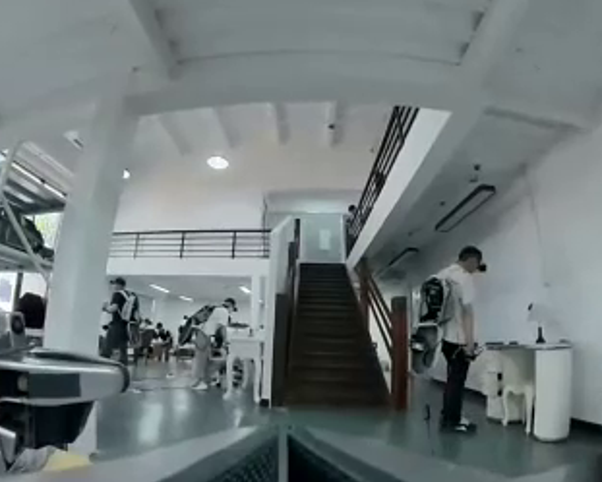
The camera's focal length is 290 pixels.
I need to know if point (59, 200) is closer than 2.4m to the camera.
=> Yes.
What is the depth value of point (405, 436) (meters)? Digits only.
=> 2.02
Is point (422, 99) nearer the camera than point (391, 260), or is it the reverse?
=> point (422, 99)
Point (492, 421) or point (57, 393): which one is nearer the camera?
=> point (57, 393)
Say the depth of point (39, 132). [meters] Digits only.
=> 1.97
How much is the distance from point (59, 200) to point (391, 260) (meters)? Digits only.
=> 4.40
